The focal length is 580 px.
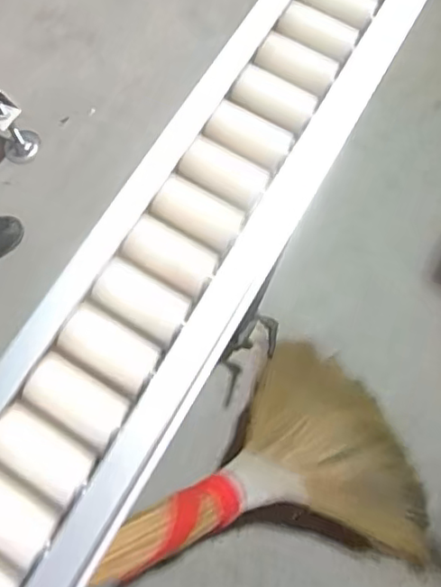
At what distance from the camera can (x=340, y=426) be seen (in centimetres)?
102.8

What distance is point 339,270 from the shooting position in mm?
1159

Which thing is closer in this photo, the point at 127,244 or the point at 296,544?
the point at 127,244

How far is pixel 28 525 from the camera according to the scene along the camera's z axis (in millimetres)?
177

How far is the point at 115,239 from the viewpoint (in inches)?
7.51

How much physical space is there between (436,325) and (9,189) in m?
0.917

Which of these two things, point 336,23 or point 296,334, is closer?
point 336,23

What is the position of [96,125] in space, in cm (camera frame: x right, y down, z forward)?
(-27.6, -37.4, 124.3)

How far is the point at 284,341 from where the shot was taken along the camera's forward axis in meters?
1.097

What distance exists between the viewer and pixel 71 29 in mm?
1300

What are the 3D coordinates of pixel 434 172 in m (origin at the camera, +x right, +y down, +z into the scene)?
(0.457, -0.261, 1.223)

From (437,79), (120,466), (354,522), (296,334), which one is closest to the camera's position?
(120,466)

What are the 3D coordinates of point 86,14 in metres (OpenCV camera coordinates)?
(-0.326, -0.672, 1.304)

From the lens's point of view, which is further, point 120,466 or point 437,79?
point 437,79

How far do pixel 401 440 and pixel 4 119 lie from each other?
96.3 cm

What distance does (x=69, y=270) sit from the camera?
0.184 meters

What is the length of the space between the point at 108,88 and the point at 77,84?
7.8 cm

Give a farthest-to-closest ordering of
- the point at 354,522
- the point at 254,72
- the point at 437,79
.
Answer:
the point at 437,79
the point at 354,522
the point at 254,72

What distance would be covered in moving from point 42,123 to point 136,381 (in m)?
1.196

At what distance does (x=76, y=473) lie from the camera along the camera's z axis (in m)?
0.180

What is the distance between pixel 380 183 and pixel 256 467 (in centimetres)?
64.7

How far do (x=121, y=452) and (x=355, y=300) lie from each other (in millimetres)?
1014

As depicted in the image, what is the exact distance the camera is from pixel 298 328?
3.678ft
